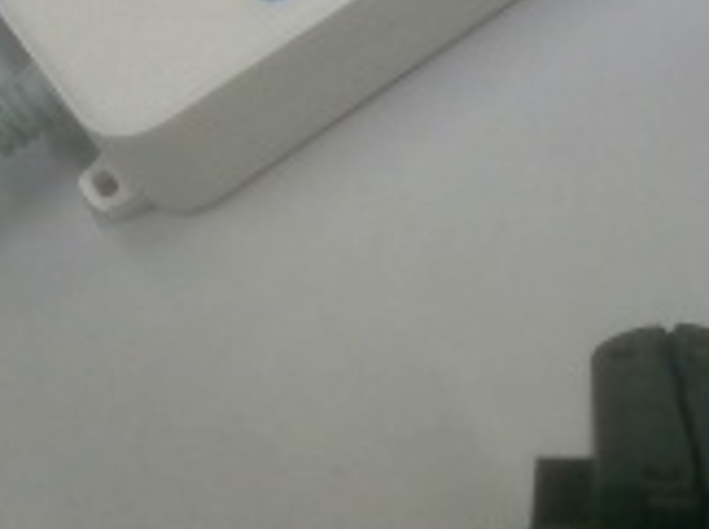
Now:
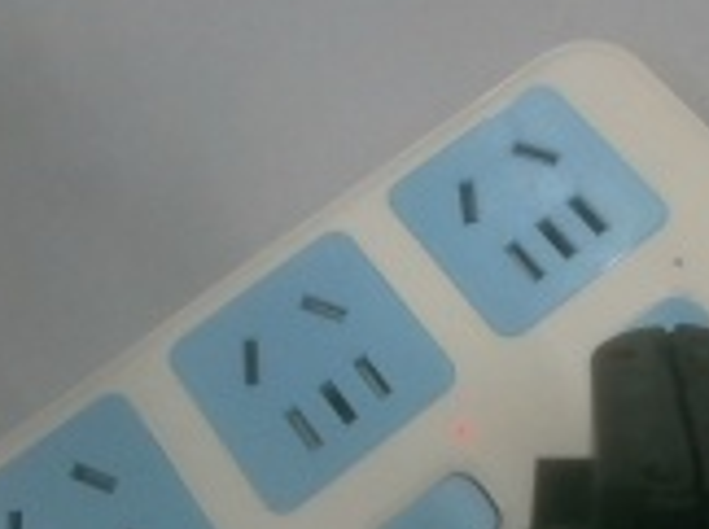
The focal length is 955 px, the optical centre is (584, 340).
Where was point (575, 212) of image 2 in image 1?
out of view
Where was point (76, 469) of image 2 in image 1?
out of view
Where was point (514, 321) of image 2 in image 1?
out of view
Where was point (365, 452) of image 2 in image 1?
out of view
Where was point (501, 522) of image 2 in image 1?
out of view
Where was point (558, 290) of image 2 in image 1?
out of view
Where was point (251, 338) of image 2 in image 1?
out of view
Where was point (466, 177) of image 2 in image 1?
out of view
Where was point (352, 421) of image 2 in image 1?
out of view
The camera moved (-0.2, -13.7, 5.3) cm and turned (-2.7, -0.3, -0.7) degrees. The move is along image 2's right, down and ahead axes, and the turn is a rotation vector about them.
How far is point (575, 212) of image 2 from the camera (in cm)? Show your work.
In image 1: out of view, so can't triangulate
Depth ≈ 15.3 cm
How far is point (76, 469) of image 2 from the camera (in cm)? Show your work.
In image 1: out of view, so can't triangulate
Depth ≈ 14.3 cm
